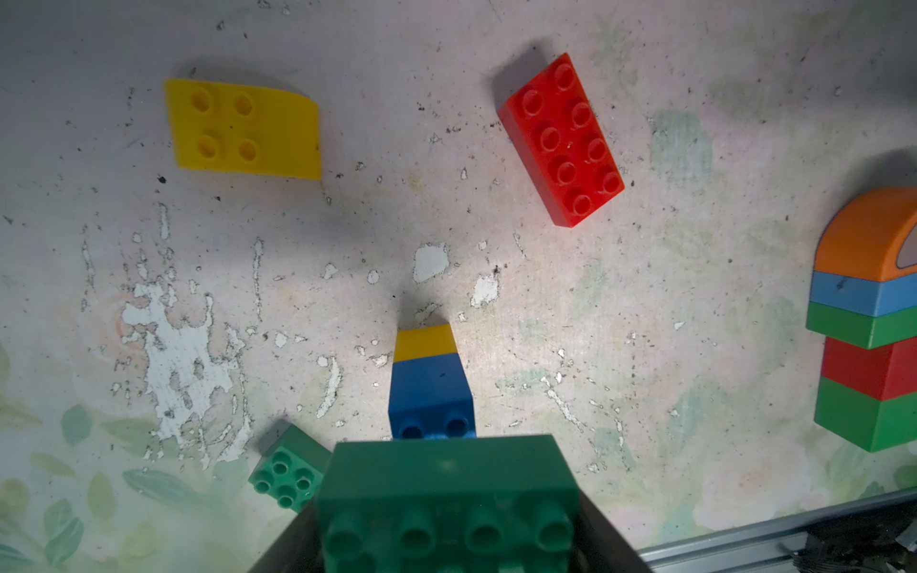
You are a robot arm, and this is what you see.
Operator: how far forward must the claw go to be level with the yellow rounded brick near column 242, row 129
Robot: About 9.4 centimetres
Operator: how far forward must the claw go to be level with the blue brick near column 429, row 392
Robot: About 4.2 centimetres
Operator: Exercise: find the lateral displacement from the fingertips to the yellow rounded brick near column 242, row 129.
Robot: 8.8 centimetres to the left
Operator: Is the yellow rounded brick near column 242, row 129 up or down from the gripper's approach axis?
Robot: Up
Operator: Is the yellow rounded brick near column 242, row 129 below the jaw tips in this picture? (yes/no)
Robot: No
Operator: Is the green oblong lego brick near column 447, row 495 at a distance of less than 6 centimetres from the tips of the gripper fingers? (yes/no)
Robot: Yes
